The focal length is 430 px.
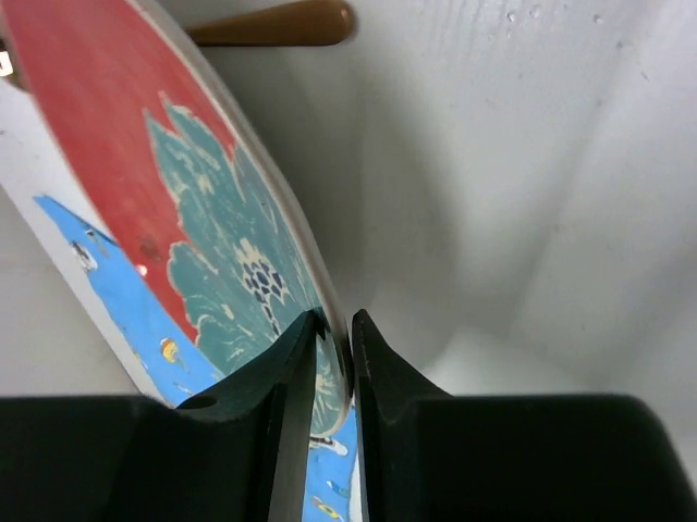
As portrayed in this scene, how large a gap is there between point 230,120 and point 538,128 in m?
0.077

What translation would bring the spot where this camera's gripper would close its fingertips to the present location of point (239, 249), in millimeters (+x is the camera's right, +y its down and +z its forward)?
(-39, -25, 23)

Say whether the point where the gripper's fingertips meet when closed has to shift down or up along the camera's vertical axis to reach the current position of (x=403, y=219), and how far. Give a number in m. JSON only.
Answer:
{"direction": "up", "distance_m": 0.034}

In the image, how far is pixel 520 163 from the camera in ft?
0.358

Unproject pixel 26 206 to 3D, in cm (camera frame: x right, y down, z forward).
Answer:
(-32.5, -5.8, 42.7)

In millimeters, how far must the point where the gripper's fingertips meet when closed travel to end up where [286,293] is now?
24

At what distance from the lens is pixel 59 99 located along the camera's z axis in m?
0.185

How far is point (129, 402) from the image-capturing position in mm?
34

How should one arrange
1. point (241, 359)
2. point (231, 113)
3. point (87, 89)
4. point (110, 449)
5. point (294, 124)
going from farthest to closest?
point (241, 359) > point (87, 89) > point (294, 124) > point (231, 113) > point (110, 449)

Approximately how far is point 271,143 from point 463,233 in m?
0.078

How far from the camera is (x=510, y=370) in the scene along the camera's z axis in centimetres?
15.6

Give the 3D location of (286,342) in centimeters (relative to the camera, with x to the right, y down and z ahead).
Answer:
(-1.6, 2.0, 11.2)

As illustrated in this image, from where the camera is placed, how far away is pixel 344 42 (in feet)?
0.386

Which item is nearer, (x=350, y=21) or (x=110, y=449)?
(x=110, y=449)

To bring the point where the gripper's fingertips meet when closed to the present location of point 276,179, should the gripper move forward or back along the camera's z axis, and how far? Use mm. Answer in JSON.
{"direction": "back", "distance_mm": 29}

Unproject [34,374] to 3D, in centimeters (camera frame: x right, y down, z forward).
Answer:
(-48.7, 17.0, 65.5)

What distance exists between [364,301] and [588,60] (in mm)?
120

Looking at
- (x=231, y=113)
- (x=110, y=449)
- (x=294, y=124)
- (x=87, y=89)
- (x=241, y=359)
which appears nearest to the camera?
(x=110, y=449)

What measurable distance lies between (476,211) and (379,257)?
4.6cm

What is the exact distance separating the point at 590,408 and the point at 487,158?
9.1cm

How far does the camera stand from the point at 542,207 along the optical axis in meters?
0.112

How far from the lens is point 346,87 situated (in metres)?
0.126

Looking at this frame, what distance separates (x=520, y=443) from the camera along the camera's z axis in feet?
0.102

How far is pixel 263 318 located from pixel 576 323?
126 mm

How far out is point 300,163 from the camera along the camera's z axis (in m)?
0.157

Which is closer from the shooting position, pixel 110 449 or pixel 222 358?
pixel 110 449

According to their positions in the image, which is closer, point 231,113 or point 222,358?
point 231,113
